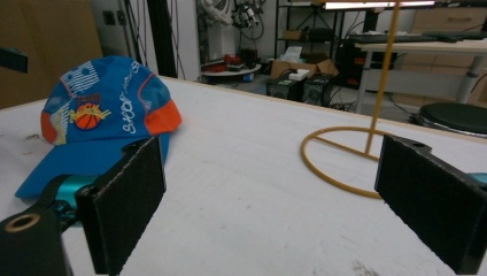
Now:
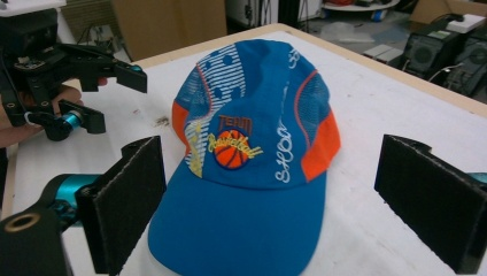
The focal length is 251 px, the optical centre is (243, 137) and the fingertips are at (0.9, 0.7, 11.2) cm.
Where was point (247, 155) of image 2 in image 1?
[100, 117]
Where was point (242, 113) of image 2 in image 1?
[93, 91]
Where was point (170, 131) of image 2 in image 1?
[41, 141]
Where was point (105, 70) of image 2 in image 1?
out of view
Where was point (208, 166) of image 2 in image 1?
[70, 132]
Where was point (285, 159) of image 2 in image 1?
[128, 116]
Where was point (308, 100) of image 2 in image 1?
[148, 90]
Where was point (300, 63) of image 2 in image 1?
[141, 70]
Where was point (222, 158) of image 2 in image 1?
[81, 123]
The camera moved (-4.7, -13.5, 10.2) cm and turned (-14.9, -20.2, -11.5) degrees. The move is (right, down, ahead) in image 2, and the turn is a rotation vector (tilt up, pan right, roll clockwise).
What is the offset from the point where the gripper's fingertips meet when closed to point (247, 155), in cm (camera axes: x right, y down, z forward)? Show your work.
Match in image 1: (100, 117)
Lens distortion: small
With the camera's turn undone = (100, 117) rotated by (14.9, 20.2, 11.5) degrees = (208, 36)
Shift in y = 36 - 155 = -119 px
Pixels from centre = 36 - 137 = -101 px
Depth = (focal length * move down - pixels from centre * move ahead) / shift = (251 * (-13.5) - (-101) * 10.2) / (-119) = (-3388.5 - (-1030.2)) / (-119) = -2358.3 / (-119) = 19.8 cm
Right of the camera = (x - centre x) * depth / focal length = (247 - 243) * 19.8 / 251 = 0.3 cm
Down from the camera = (y - centre y) * depth / focal length = (155 - 137) * 19.8 / 251 = 1.4 cm
From the fingertips = (right, down, depth) - fingertips = (0.3, 1.4, 19.8) - (0.9, 0.7, 11.2) = (-0.6, 0.7, 8.6) cm
Between the fingers? no
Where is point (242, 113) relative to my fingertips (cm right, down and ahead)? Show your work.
Match in image 1: (93, 91)
Lens distortion: small
With the camera's turn undone = (93, 91) rotated by (14.9, 20.2, 11.5) degrees = (205, 9)
Shift in y = 9 - 113 = -104 px
Pixels from centre = 9 - 137 = -128 px
Depth = (focal length * move down - pixels from centre * move ahead) / shift = (251 * (-13.5) - (-128) * 10.2) / (-104) = (-3388.5 - (-1305.6)) / (-104) = -2082.9 / (-104) = 20.0 cm
Right of the camera = (x - centre x) * depth / focal length = (242 - 243) * 20.0 / 251 = -0.1 cm
Down from the camera = (y - centre y) * depth / focal length = (113 - 137) * 20.0 / 251 = -1.9 cm
From the fingertips = (right, down, depth) - fingertips = (-0.1, -1.9, 20.0) - (0.9, 0.7, 11.2) = (-1.0, -2.6, 8.8) cm
Between the fingers? no
